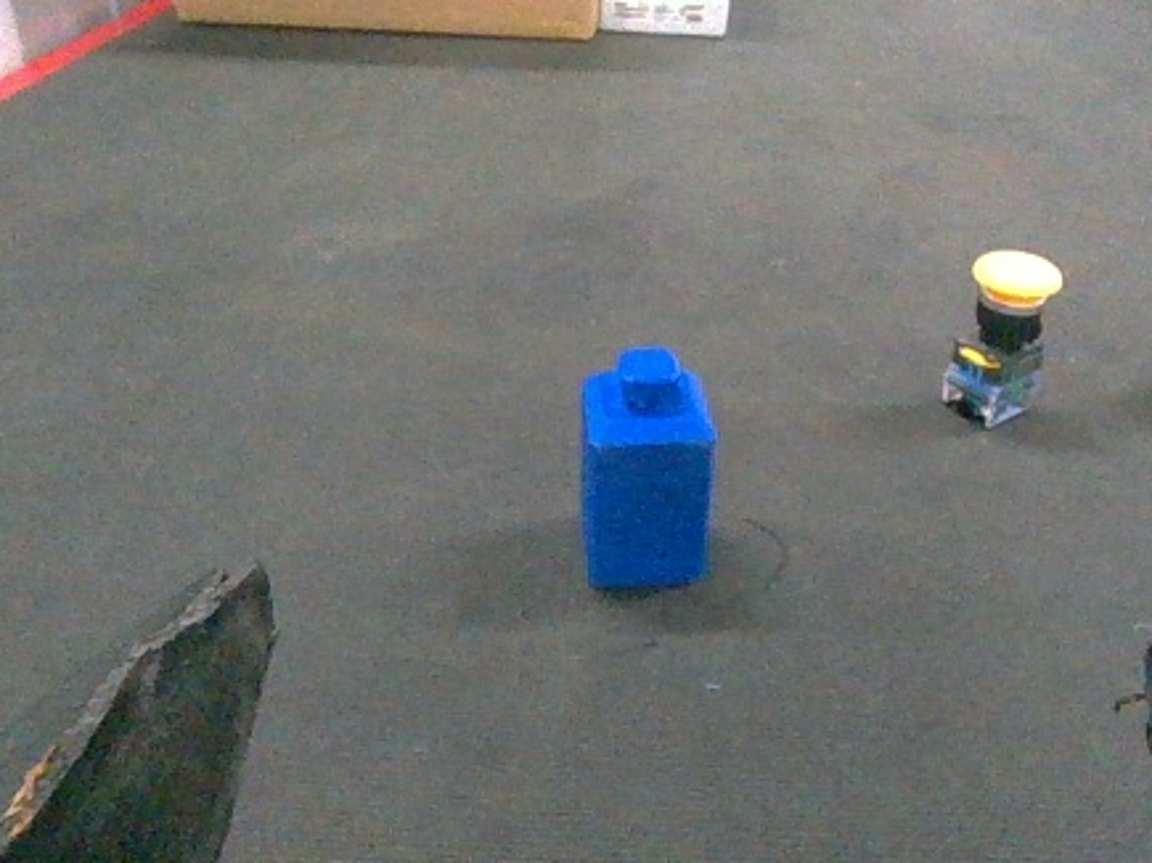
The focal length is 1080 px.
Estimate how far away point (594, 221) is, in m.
0.742
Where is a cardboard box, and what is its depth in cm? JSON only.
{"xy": [681, 11], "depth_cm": 116.9}
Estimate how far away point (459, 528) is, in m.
0.456
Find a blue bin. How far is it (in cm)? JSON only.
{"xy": [652, 435], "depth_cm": 39.0}
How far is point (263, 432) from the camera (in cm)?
51.7
